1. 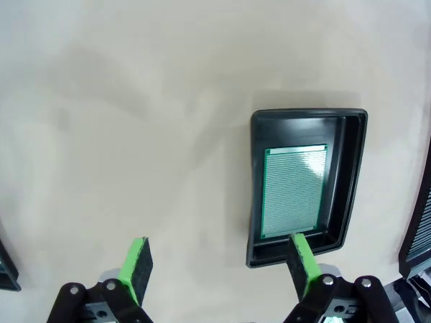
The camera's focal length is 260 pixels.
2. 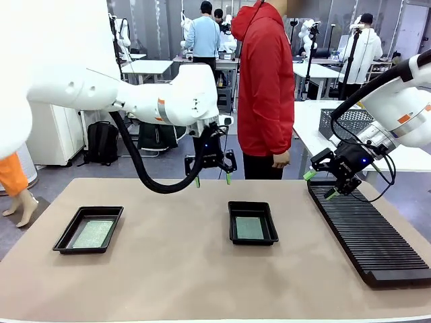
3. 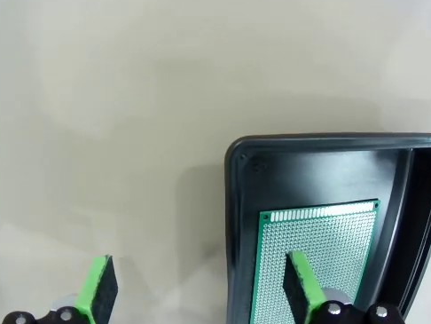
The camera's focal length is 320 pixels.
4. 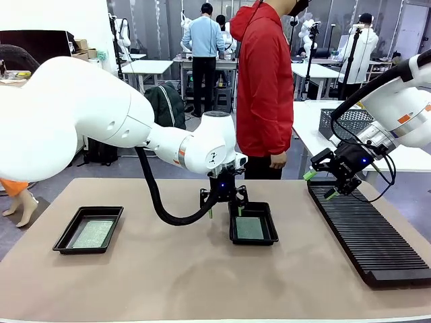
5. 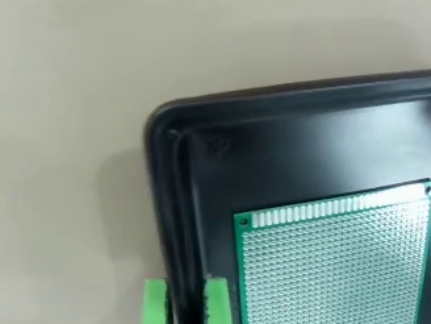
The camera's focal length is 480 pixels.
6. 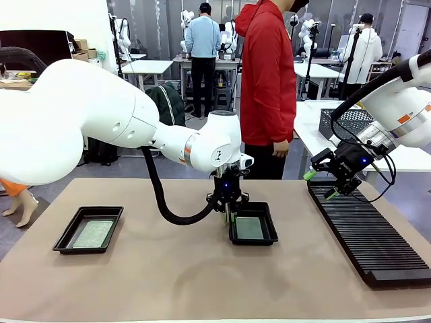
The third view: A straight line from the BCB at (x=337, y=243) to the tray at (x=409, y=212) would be 2.1 inches long.
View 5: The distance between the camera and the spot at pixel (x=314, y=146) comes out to 6.3 inches.
